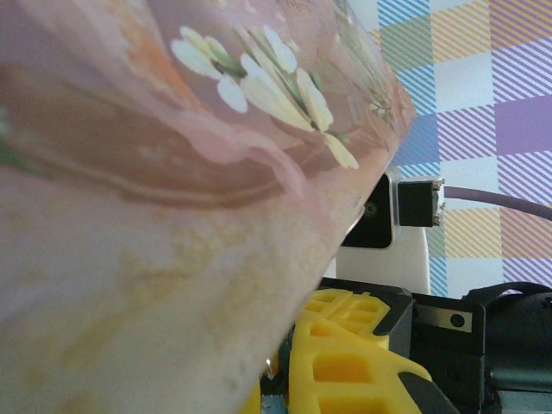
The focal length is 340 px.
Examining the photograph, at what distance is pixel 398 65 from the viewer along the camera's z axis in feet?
2.078

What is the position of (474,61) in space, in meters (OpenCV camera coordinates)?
(0.351, -0.253, 0.578)

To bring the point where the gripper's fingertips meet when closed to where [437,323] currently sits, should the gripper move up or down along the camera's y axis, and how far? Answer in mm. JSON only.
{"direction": "down", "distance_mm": 20}

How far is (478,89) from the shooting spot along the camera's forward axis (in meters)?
0.578

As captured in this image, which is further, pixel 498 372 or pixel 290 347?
pixel 498 372

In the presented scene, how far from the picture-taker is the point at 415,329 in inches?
6.59

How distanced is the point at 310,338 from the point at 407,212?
0.114 m

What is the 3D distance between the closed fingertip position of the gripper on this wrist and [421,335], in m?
0.107

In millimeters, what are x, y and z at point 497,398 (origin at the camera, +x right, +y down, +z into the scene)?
(133, 112, 197)

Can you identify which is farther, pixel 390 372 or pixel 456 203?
pixel 456 203

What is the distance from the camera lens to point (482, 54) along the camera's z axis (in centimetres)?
57.2

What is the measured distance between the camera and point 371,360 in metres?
0.067

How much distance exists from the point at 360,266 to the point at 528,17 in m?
0.612

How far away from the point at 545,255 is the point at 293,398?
670mm

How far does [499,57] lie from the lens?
22.10 inches

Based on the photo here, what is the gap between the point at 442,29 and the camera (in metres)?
0.596

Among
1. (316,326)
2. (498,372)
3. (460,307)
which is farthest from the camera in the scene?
(498,372)

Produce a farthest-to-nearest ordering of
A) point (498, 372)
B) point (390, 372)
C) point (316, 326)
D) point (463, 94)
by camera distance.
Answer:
point (463, 94)
point (498, 372)
point (316, 326)
point (390, 372)

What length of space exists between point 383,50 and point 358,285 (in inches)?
23.87

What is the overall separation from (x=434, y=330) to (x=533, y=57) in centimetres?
59.5

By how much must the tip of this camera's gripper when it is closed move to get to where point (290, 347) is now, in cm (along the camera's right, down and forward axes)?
(0.3, -0.5, -2.0)

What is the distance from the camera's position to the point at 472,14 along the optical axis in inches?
22.64

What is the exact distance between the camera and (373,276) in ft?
0.598

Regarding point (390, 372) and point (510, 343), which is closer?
point (390, 372)

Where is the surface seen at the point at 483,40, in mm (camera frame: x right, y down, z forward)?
(361, -286, 570)

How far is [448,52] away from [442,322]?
594mm

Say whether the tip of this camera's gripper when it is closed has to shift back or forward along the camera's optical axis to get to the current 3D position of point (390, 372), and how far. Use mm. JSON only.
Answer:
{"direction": "back", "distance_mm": 31}
